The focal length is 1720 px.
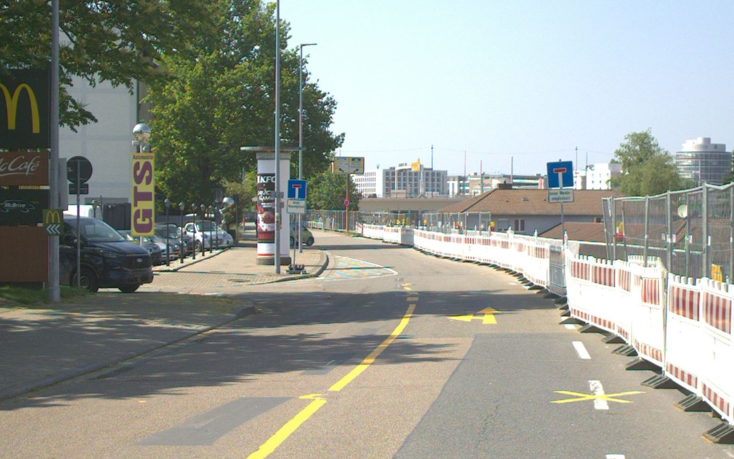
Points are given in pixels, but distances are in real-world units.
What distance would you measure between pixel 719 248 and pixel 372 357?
4.97 metres

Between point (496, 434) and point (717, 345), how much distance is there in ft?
8.49

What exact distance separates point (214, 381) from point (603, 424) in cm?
574

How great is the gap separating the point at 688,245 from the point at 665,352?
2.96 metres

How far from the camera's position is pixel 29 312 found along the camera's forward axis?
28847 mm

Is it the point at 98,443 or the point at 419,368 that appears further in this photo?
the point at 419,368

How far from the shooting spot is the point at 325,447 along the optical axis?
11951 mm

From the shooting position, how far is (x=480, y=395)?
15.6 m

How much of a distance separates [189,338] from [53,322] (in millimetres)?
2986

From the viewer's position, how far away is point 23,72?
32.4 metres

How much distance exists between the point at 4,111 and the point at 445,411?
21.4 meters

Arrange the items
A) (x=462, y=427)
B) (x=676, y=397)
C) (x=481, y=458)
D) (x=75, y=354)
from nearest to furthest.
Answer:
(x=481, y=458), (x=462, y=427), (x=676, y=397), (x=75, y=354)

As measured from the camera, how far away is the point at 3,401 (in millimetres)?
15550

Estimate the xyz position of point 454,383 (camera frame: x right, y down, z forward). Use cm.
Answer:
(86, 152, 1704)

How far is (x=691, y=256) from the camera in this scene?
65.6 feet

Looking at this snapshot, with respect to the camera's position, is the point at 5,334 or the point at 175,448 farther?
the point at 5,334

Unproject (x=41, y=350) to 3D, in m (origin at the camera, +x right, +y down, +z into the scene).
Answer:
(-4.07, 1.50, 21.52)

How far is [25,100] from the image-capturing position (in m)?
33.7

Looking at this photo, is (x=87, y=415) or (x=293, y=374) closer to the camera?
(x=87, y=415)

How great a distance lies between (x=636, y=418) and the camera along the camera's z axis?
13748 mm

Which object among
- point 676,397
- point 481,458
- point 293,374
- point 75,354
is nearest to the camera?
point 481,458

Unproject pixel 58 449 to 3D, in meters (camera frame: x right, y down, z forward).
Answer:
(-2.21, 1.56, 12.27)

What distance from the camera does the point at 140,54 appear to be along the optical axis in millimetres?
36467
